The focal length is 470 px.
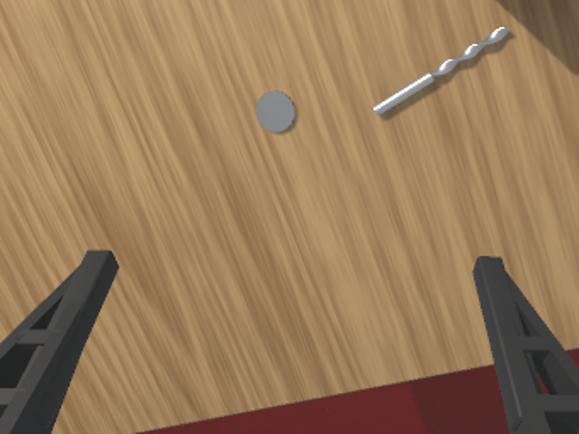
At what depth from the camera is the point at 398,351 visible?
0.255 m

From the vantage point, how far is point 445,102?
0.209 metres

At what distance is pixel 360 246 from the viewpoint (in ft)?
0.797

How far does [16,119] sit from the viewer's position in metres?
0.279

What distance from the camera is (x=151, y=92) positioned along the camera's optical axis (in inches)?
9.87

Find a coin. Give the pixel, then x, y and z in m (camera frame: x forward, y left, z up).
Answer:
(275, 111), at (0.232, 0.006, 0.053)

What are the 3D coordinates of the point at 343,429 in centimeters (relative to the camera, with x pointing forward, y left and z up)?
(139.6, -16.4, -61.2)

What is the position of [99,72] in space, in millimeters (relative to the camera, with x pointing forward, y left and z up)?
(256, 98, 77)

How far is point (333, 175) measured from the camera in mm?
236

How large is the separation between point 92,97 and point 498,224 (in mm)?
221

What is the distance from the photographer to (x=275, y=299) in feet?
0.875

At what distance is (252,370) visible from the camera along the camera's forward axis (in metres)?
0.285
